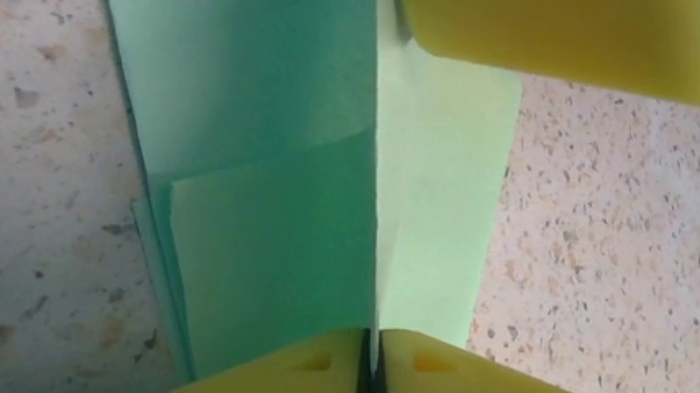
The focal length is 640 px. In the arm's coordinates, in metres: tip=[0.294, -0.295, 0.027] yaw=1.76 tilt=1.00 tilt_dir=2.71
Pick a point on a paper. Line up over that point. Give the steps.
Paper: at (268, 61)
Where the gripper would land: (302, 352)
Error right in the picture ≈ -0.011 m
Error up in the picture ≈ 0.049 m
Picture right, in the arm's axes = (cos(yaw), sin(yaw)) = (cos(1.76), sin(1.76)) = (-0.188, 0.982)
Picture up, in the arm's axes = (-sin(yaw), cos(yaw)) = (-0.982, -0.188)
Move = error right * picture right + error up * picture up = -0.011 * (-0.188, 0.982) + 0.049 * (-0.982, -0.188) = (-0.046, -0.020) m
Goal = tip + move = (0.294, -0.295) + (-0.046, -0.020) = (0.248, -0.315) m
Distance to move = sqrt((-0.046)^2 + (-0.020)^2) = 0.050 m
Lined up to begin with (within 0.02 m)? 0.050 >= 0.02, so no
